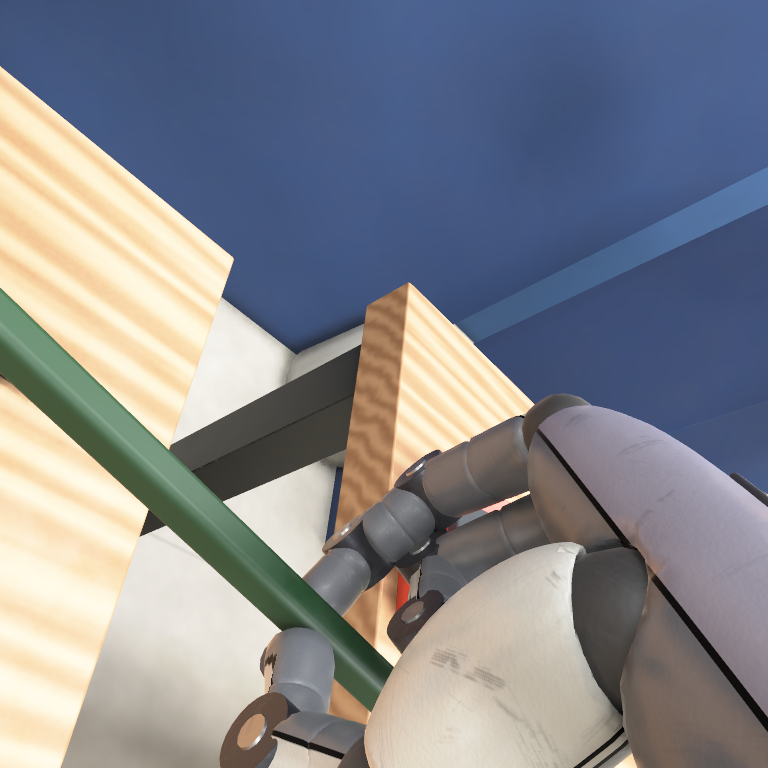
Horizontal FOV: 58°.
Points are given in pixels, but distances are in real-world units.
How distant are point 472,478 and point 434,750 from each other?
6.2 centimetres

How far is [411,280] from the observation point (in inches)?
57.90

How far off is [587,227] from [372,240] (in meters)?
0.421

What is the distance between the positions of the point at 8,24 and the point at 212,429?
85.3 centimetres

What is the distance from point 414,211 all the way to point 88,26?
2.062ft

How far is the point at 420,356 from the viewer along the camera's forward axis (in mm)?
560

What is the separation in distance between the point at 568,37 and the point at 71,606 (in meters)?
1.076

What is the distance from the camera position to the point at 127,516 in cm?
32.7

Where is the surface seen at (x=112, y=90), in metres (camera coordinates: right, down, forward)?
(-0.470, -0.508, 1.193)

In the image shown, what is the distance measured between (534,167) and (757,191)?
1051mm

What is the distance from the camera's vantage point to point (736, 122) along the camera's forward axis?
1.142 m

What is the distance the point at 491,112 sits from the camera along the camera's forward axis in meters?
1.165

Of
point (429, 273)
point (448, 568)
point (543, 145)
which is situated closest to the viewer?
point (448, 568)

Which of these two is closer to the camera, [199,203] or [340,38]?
[340,38]

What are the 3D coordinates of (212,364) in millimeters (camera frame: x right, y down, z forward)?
(-364, -41, 1462)

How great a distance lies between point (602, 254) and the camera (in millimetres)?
2145

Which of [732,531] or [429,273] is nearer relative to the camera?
[732,531]

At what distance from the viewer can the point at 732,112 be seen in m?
1.129

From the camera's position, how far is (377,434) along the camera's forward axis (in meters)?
0.504

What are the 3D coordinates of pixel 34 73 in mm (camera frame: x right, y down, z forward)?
(-599, -532, 1181)

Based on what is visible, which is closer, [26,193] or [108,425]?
[108,425]

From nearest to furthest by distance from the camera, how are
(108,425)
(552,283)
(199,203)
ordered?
1. (108,425)
2. (199,203)
3. (552,283)

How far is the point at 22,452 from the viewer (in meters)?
0.300
